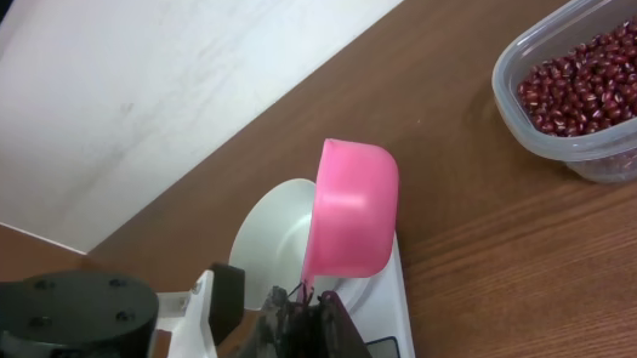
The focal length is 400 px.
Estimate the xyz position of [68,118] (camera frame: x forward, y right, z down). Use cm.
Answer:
(70.3, -45.7, -11.1)

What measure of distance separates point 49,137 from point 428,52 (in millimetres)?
700

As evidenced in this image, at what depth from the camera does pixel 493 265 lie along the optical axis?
11.43 inches

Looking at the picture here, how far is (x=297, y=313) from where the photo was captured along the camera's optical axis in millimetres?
80

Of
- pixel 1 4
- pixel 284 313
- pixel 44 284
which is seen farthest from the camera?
pixel 1 4

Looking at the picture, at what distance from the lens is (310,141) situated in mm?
549

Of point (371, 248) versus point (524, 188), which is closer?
point (371, 248)

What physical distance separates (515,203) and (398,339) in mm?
134

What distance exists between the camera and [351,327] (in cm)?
7.4

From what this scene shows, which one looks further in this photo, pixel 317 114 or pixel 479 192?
pixel 317 114

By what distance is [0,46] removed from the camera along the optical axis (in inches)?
23.53

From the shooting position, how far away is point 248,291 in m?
0.354

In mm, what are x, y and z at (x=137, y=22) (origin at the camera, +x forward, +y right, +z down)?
(579, -273, -237)

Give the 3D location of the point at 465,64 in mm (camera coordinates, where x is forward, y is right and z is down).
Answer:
(414, 155, -121)

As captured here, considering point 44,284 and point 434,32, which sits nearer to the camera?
point 44,284

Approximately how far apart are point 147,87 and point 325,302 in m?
0.675

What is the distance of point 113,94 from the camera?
66.8 cm

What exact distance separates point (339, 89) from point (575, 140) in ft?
1.256

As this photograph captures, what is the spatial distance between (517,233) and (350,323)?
0.255 meters

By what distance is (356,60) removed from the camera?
575 millimetres

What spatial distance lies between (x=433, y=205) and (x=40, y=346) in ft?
0.978

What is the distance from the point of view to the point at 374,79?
518 mm

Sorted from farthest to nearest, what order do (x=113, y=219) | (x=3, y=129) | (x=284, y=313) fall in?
(x=113, y=219)
(x=3, y=129)
(x=284, y=313)
